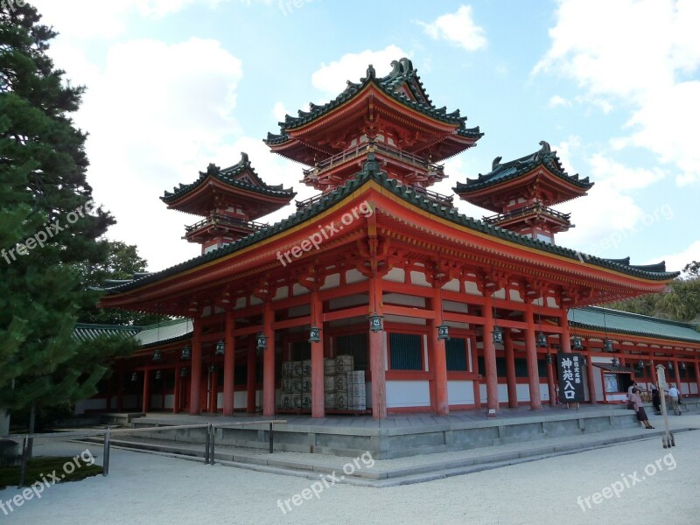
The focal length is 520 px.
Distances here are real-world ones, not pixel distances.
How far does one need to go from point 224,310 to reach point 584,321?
20.4 metres

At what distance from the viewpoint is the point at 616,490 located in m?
8.12

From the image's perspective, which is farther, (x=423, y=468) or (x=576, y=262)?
(x=576, y=262)

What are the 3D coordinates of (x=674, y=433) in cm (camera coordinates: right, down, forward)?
(1034, 546, 1656)

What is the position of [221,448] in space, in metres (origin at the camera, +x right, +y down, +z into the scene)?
(-3.38, 4.91, 13.70)

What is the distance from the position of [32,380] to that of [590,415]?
14801 millimetres

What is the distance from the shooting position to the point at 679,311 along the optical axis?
5300 centimetres

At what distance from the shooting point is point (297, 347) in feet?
53.6

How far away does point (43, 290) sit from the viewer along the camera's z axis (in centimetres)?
1036

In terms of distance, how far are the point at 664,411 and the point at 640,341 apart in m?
17.5

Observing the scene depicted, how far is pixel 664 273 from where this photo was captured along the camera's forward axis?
18.4m

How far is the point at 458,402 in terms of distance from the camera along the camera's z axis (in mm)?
15586

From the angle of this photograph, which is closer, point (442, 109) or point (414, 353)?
point (414, 353)

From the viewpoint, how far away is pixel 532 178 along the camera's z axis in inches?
830

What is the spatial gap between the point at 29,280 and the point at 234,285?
6.44 meters

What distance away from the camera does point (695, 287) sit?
173ft

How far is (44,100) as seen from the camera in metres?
14.7

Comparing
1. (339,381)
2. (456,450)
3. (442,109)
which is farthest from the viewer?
(442,109)

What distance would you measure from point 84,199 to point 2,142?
233 inches

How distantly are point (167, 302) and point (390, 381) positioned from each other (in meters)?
9.26

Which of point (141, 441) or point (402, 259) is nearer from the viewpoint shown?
point (402, 259)

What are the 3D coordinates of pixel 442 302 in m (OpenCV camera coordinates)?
(2.56, 1.10, 14.38)

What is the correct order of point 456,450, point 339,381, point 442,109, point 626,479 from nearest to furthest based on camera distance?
1. point 626,479
2. point 456,450
3. point 339,381
4. point 442,109
